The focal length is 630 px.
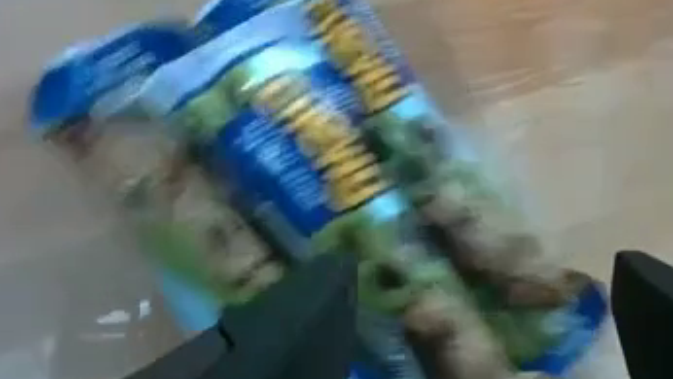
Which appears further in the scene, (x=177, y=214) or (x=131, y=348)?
(x=131, y=348)

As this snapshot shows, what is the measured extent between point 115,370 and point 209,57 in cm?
8.4

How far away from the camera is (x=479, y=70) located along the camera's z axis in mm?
197

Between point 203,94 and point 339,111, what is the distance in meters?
0.032

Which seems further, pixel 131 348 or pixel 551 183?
pixel 551 183

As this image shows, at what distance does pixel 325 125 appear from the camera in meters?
0.155

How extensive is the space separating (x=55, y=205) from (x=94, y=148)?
1.19 inches

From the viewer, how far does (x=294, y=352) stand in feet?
0.242

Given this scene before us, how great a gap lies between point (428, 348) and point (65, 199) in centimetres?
10.1

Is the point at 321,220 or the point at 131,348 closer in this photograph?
the point at 321,220

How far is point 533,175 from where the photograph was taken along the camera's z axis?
197 millimetres

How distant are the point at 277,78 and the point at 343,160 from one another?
2.5 cm

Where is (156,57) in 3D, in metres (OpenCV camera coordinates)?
(-0.042, -0.031, 0.157)

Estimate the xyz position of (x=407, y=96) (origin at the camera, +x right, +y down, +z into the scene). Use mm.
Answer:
(19, -25, 166)

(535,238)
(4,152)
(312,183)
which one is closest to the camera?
(312,183)

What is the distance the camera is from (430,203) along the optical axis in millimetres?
163

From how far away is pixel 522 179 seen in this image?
196 mm

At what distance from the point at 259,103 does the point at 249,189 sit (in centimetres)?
2.0

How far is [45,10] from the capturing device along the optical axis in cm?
17.7

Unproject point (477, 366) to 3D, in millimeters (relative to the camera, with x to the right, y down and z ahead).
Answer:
(34, 43, 150)

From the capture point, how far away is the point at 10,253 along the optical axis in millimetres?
172

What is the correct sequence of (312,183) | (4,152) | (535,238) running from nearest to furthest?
(312,183) < (4,152) < (535,238)

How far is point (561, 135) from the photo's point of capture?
20.0 centimetres
